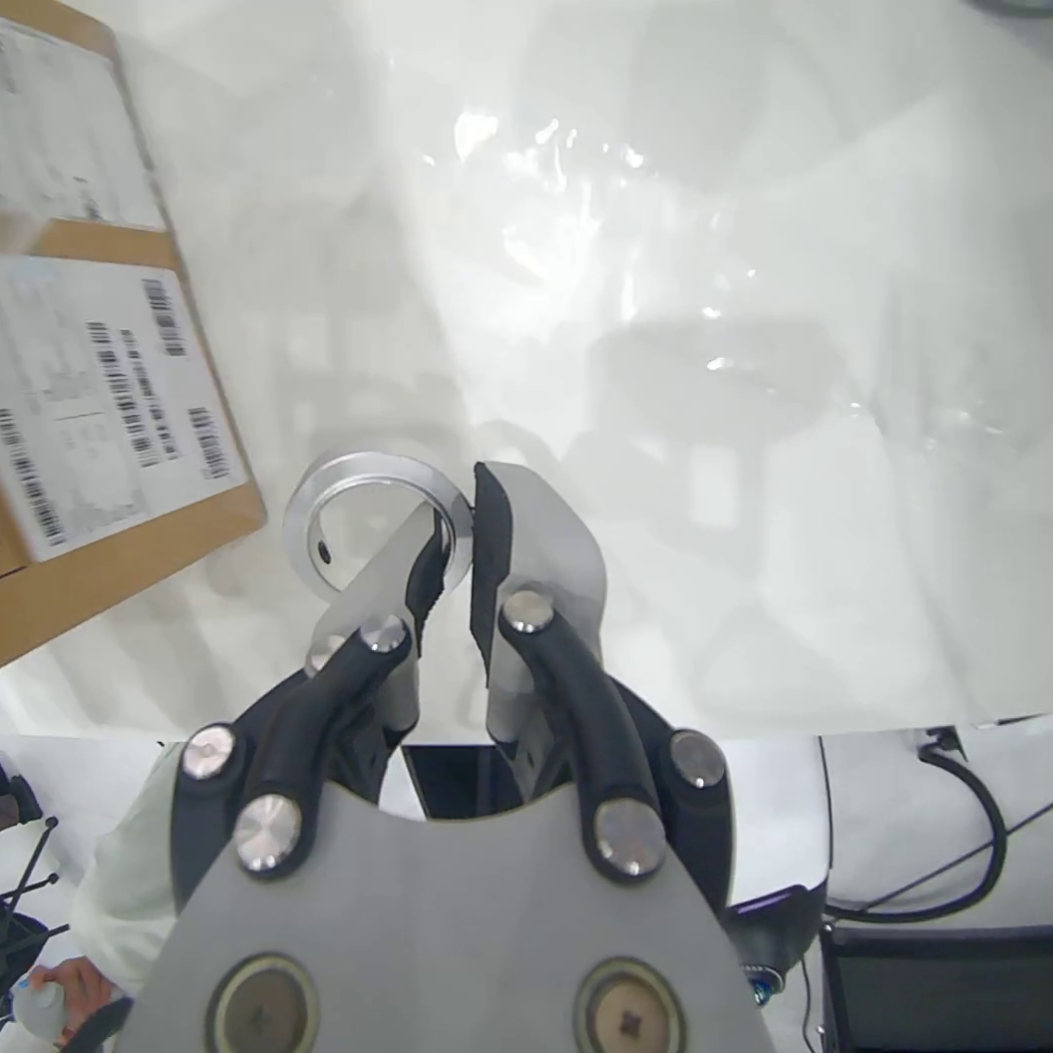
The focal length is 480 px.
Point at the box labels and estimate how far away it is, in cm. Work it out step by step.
Location: (74, 378)
Endpoints: (38, 255), (140, 522)
Size in pixels = √((140 - 38)² + (522 - 255)²) = 286 px
Actual size ≈ 10.0 cm
Depth = focal length × actual size / size in pixels = 480 × 10.0 / 286 = 16.8 cm
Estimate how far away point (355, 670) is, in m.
0.079
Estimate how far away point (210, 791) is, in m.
0.066
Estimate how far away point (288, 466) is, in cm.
23.5
